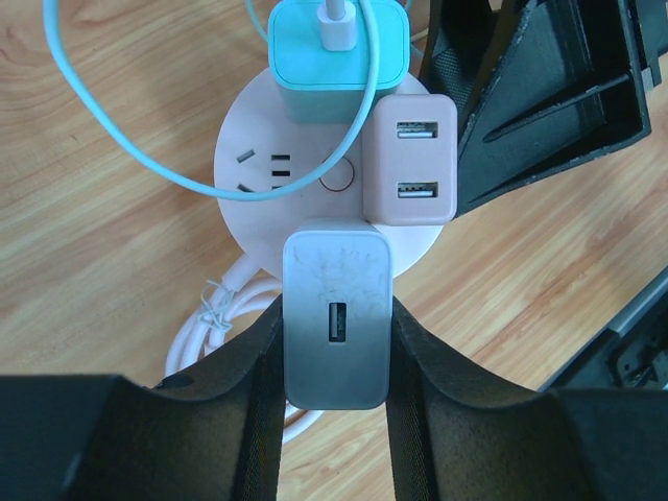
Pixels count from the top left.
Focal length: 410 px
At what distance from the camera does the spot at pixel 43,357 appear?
0.195 metres
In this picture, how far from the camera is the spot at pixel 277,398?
0.107 metres
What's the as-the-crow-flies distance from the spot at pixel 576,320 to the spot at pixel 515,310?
0.071 metres
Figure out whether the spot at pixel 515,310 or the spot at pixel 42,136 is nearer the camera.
The spot at pixel 42,136
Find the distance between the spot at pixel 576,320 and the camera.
0.338 metres
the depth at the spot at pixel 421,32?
0.253 metres
